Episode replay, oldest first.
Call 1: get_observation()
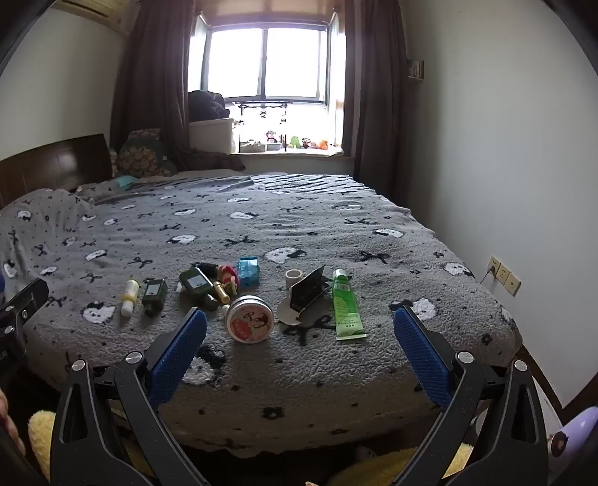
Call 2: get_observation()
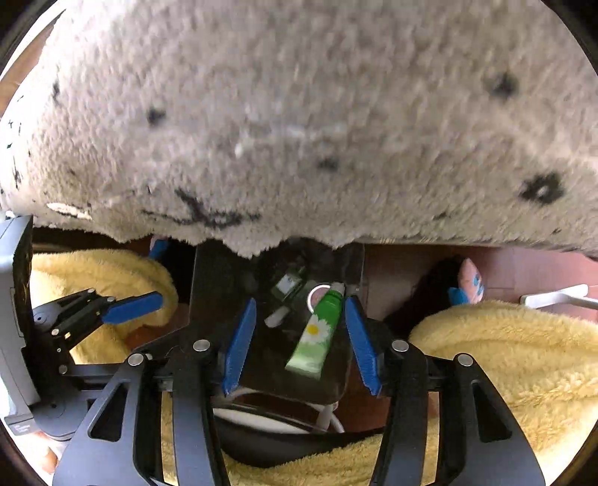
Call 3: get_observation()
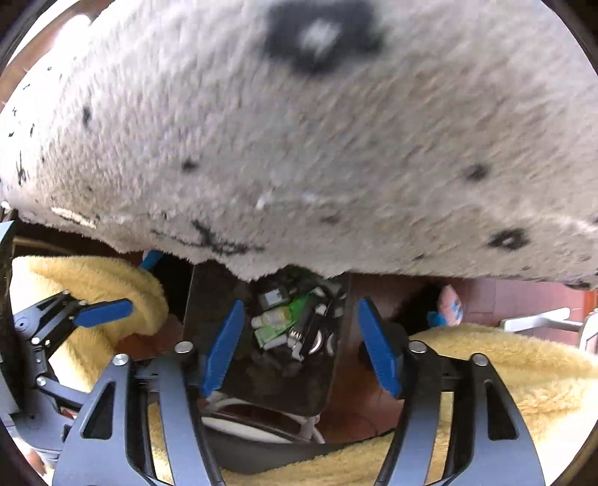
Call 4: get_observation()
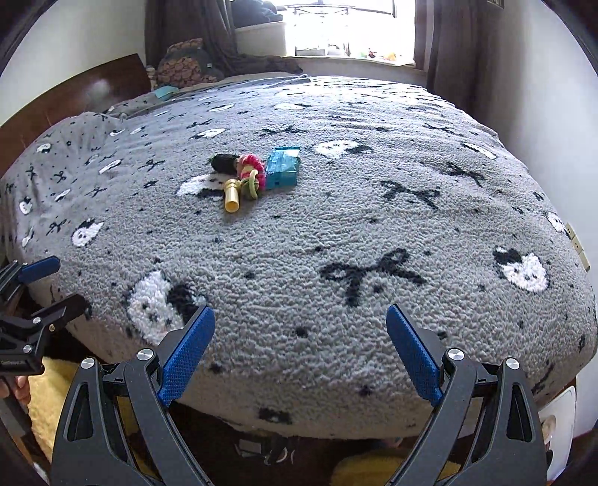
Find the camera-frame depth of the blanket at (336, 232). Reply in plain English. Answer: I'd estimate 21.4 centimetres.
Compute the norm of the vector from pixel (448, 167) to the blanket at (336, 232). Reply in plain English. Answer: It's about 25.8 centimetres.
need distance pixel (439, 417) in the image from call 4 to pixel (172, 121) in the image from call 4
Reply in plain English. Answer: About 86.4 centimetres, straight-line.
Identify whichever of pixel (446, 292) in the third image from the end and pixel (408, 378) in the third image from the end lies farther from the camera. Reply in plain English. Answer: Pixel (446, 292) in the third image from the end lies farther out.
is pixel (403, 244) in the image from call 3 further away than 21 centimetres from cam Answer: no
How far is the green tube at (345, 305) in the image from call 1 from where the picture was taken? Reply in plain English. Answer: 36.9 centimetres, roughly.
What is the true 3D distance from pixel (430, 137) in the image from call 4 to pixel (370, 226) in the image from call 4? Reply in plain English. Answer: roughly 32.6 centimetres
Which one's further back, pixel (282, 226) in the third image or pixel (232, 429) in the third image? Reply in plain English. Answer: The more distant is pixel (232, 429) in the third image.
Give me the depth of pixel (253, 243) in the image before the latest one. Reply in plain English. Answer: It's 13.5 centimetres away.
